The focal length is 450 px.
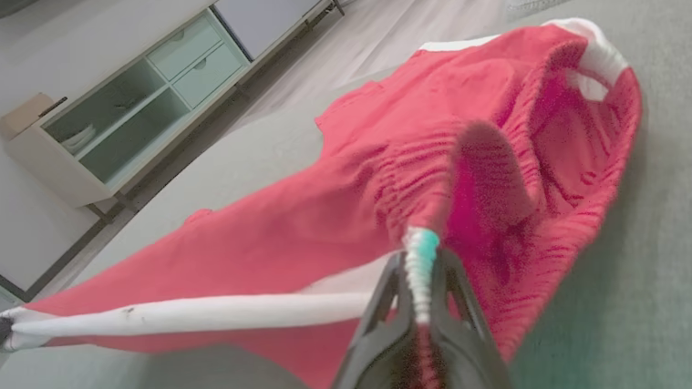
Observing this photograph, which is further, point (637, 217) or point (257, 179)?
point (257, 179)

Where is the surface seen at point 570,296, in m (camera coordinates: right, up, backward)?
(0.080, -0.037, -0.150)

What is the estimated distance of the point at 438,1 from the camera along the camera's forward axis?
6.996ft

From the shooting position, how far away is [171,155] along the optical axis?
7.429 feet

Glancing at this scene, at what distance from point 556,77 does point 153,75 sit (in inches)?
89.43

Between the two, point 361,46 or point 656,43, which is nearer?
point 656,43

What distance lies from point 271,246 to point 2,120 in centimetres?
223.3

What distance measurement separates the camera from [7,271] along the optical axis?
196.3 cm

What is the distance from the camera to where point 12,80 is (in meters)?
2.063

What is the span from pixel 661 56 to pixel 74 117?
219.9cm

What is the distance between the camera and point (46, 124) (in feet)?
6.374

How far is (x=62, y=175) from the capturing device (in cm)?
201.7

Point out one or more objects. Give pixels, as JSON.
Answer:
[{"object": "garment", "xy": [382, 193]}]

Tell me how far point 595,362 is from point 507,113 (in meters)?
0.102

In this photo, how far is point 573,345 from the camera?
13.8cm

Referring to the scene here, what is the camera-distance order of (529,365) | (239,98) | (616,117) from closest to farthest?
(529,365), (616,117), (239,98)

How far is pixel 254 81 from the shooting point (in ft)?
9.419

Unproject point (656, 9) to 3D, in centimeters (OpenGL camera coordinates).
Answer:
(18.6, 11.3, -25.2)
